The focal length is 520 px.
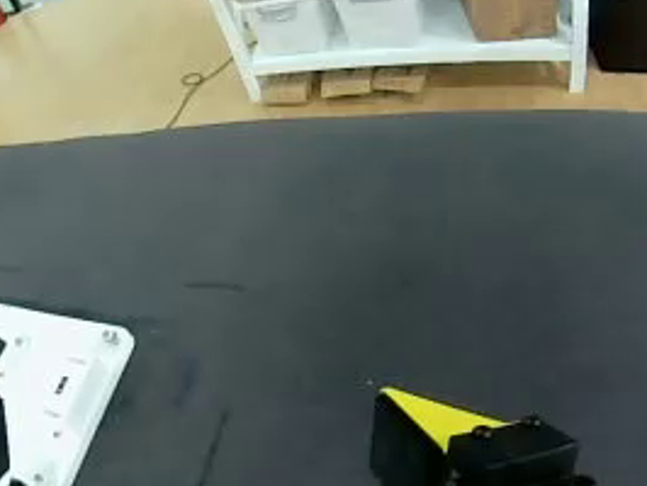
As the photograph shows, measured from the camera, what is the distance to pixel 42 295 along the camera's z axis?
0.388 meters

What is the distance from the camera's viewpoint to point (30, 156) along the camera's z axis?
534 mm

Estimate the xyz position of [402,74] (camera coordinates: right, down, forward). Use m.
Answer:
(0.252, -0.499, 1.485)

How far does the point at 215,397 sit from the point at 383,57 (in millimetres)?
1313

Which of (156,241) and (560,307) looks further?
(156,241)

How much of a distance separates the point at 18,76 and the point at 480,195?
2.748 meters

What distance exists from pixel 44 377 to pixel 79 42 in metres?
2.588

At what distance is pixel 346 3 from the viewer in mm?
1337

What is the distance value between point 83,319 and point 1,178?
0.942ft

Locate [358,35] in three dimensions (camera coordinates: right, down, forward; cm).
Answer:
(12.1, -59.7, 141.5)

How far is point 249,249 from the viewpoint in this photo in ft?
1.235

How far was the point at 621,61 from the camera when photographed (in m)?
1.309

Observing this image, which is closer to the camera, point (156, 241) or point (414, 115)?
point (156, 241)

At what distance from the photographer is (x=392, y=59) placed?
1428 mm

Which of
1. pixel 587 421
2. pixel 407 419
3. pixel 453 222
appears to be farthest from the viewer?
pixel 453 222

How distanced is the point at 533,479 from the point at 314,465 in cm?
21.2

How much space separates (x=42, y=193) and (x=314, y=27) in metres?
1.142

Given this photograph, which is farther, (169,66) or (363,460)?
(169,66)

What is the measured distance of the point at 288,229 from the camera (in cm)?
38.1

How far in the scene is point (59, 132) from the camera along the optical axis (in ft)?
5.974

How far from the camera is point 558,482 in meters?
0.075

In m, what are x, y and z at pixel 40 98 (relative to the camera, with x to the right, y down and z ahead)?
(-1.293, -0.680, 2.062)

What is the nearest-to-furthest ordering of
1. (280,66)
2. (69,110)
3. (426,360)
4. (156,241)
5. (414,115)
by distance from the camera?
1. (426,360)
2. (156,241)
3. (414,115)
4. (280,66)
5. (69,110)
